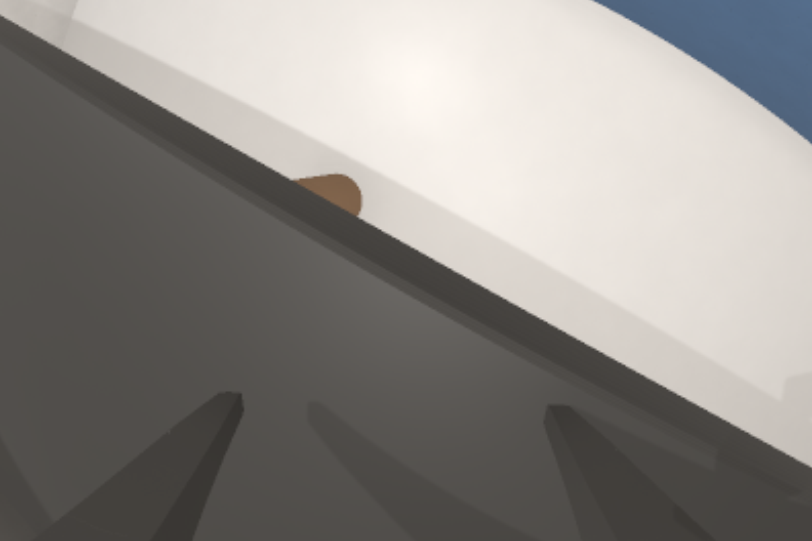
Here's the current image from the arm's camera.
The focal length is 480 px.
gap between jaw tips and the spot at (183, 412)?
~7.4 centimeters
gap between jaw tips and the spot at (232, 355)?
~4.9 centimeters
